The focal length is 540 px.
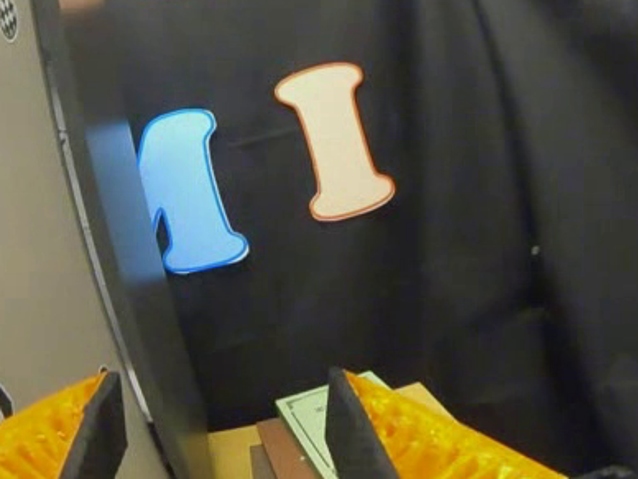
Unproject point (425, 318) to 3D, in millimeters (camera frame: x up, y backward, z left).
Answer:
(-173, -986, -205)

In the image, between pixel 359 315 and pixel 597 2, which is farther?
pixel 359 315

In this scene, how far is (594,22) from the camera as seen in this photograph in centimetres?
66.2

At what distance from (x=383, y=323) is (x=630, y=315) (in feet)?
1.451

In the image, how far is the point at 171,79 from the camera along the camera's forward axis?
789mm

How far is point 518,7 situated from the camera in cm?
76.5

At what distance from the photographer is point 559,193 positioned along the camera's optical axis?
0.800m

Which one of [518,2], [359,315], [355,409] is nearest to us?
[355,409]

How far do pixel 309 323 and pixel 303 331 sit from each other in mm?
20

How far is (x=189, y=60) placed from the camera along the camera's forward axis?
2.612 ft

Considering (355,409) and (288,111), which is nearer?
(355,409)

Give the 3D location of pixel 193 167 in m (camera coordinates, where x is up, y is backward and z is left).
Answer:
(0.128, -0.804, 0.197)

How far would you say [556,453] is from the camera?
0.909 meters

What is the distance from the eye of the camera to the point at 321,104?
876 millimetres

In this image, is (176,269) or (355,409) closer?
(355,409)

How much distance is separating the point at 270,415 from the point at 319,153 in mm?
539

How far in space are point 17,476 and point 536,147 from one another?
0.872m

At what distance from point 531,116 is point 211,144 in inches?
21.10

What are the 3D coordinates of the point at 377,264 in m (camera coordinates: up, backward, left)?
(-0.051, -0.939, -0.105)

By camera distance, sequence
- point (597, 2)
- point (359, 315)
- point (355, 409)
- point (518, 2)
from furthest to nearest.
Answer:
point (359, 315), point (518, 2), point (597, 2), point (355, 409)

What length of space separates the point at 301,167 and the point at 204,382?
454mm

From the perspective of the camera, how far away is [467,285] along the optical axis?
94.6cm

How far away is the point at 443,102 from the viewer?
0.901m
